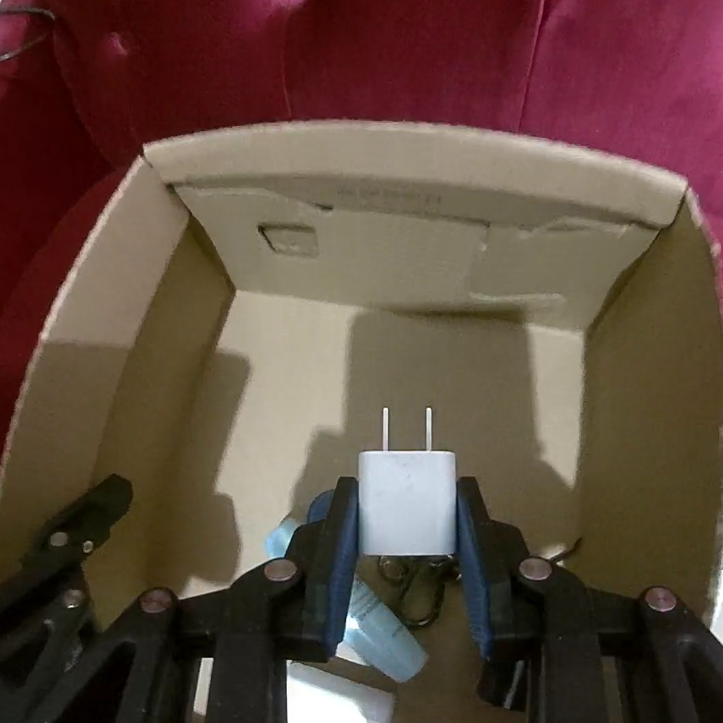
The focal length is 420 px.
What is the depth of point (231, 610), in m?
0.062
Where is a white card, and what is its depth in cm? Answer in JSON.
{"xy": [341, 721], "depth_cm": 13.3}
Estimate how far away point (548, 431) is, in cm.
19.8
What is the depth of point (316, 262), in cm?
19.8
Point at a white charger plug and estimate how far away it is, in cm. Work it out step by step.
Position in the image: (409, 509)
Opposite edges: (358, 482), (455, 481)
Span in pixels = √((455 − 358)² + (482 − 481)²) = 97 px
True span ≈ 2.7 cm
Depth = focal length × true span ÷ span in pixels = 420 × 2.7 ÷ 97 = 11.7 cm
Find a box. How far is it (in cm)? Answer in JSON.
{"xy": [416, 161], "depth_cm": 12.9}
